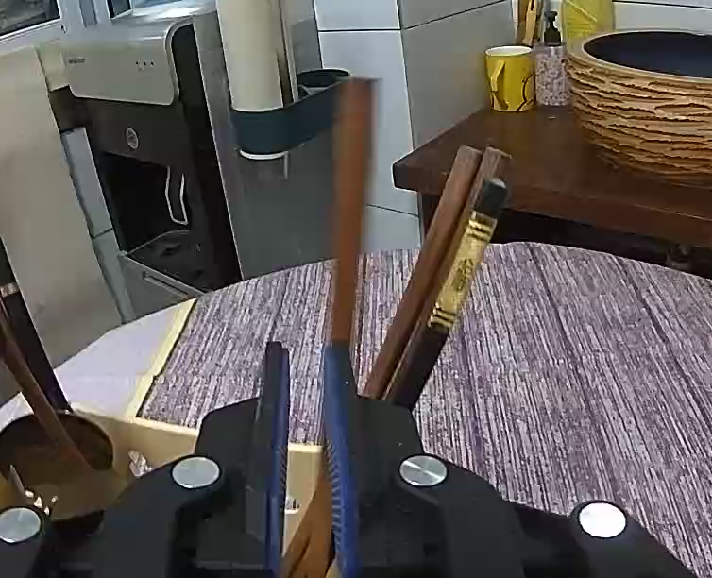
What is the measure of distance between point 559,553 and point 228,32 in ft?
2.330

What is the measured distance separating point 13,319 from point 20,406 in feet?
0.942

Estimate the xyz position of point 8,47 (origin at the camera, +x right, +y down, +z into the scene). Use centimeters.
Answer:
(-58.7, -39.5, 79.1)

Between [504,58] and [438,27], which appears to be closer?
[438,27]

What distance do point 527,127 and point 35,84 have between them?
0.815 m

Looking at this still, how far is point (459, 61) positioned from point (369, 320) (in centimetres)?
58.6

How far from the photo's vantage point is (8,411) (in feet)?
1.386

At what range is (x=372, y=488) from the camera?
0.083 meters

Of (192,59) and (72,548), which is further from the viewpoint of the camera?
(192,59)

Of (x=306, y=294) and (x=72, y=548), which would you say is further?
(x=306, y=294)

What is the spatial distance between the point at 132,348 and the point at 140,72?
1.355ft

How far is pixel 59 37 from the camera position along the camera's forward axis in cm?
84.6

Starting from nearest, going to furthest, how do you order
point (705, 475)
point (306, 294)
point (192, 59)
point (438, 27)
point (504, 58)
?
point (705, 475) < point (306, 294) < point (192, 59) < point (438, 27) < point (504, 58)

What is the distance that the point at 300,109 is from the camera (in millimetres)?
738

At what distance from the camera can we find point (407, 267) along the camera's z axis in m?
0.560

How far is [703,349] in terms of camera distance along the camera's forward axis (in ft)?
1.320

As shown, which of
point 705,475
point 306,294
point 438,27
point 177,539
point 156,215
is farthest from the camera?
point 156,215

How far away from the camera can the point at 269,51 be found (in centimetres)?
67.0

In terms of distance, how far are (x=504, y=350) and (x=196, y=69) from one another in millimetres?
521

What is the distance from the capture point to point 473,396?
0.407 m

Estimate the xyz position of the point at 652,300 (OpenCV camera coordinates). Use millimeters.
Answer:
(260, 17, 463)

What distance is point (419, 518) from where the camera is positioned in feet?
0.260

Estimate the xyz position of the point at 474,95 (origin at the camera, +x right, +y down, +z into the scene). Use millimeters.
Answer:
(210, -328, 953)
